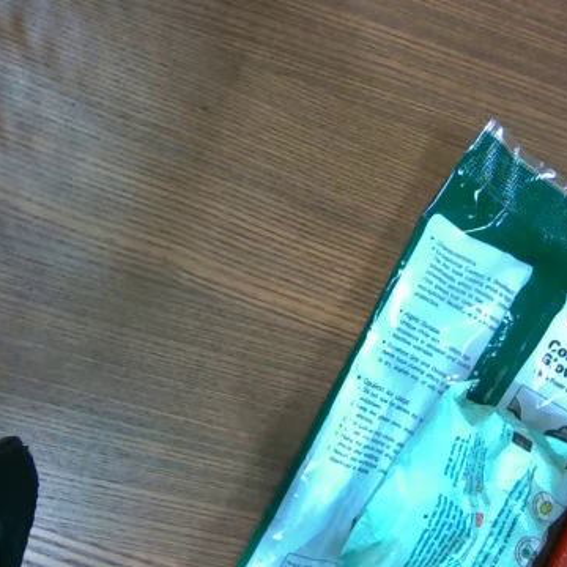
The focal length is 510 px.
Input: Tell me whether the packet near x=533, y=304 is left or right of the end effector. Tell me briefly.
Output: It's right for the packet near x=533, y=304.
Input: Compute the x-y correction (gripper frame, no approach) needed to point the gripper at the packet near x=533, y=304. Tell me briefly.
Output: Go 9.3 cm to the right and 3.6 cm down.
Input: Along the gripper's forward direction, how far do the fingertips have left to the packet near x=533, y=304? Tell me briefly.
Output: 13.1 cm ahead.
